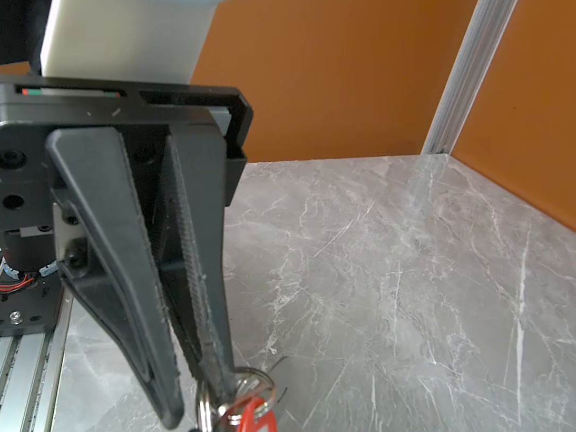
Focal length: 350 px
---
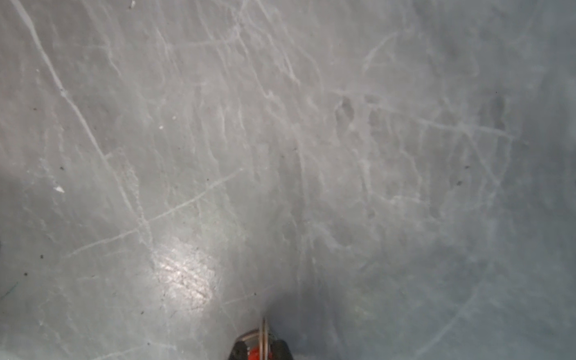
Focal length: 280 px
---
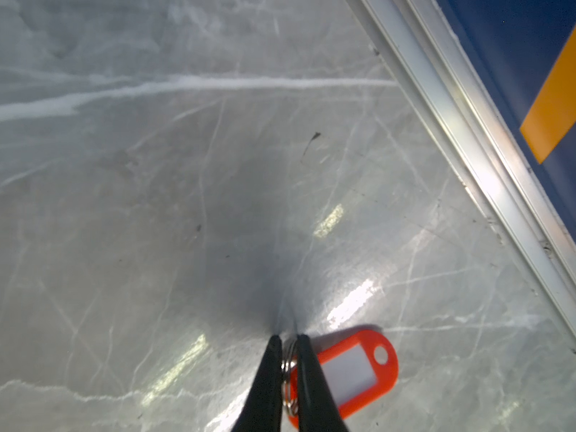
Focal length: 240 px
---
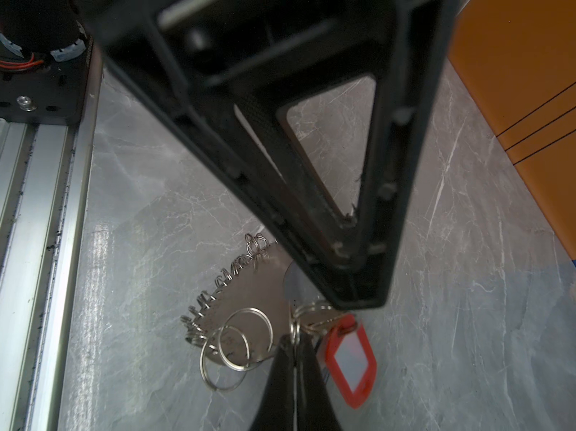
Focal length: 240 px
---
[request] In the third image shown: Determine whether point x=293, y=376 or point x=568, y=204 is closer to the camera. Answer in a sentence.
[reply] Between point x=293, y=376 and point x=568, y=204, the lens is nearest to point x=293, y=376.
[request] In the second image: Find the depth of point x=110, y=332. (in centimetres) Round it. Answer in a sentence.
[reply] Relative to the camera, point x=110, y=332 sits at a depth of 10 cm.
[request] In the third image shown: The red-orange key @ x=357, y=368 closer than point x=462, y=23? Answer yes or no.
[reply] yes
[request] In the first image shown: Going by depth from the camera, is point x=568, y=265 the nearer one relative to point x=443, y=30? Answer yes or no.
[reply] yes
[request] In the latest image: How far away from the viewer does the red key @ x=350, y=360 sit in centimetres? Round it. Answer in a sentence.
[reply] The red key @ x=350, y=360 appears at a camera distance of 10 cm.
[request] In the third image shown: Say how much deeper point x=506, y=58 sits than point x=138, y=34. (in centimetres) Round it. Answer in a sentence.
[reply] The depth of point x=506, y=58 minus the depth of point x=138, y=34 comes out to 4 cm.
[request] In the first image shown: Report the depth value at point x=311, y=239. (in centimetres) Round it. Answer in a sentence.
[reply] The depth of point x=311, y=239 is 50 cm.
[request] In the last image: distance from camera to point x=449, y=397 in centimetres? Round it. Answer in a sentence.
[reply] The range from the camera to point x=449, y=397 is 25 cm.
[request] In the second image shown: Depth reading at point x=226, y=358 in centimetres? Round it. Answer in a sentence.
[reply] Point x=226, y=358 lies at roughly 10 cm from the camera.
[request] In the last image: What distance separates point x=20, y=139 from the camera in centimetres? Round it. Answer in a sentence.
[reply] Point x=20, y=139 is at a depth of 22 cm.
